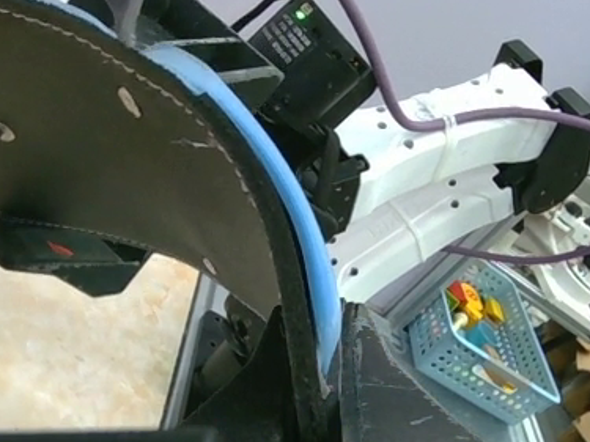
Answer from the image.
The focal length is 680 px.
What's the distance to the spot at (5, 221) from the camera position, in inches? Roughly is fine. 8 inches
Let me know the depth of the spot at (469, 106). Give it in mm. 478 millimetres
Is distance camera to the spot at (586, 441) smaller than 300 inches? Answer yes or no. Yes
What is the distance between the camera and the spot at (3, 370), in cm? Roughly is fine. 53 centimetres
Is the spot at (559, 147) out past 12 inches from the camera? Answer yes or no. Yes
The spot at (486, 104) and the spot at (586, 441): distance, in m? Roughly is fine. 2.80 metres
